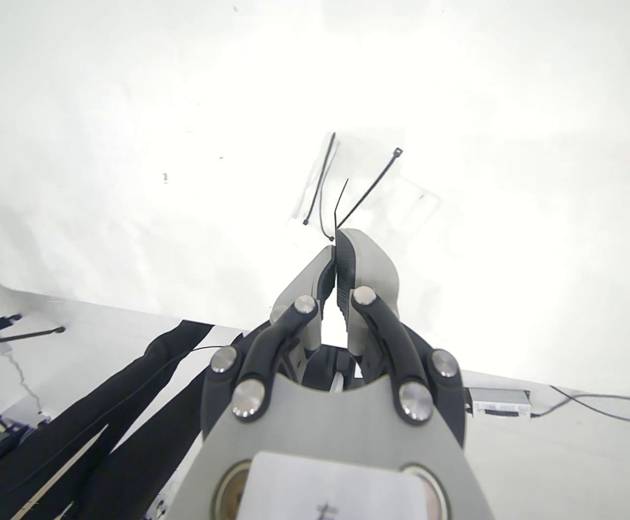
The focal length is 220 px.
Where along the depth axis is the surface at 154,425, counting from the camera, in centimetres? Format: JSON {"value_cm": 67.4}
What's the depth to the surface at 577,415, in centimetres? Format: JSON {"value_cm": 103.1}
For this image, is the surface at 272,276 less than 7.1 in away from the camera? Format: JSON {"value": false}
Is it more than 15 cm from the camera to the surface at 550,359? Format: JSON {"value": true}
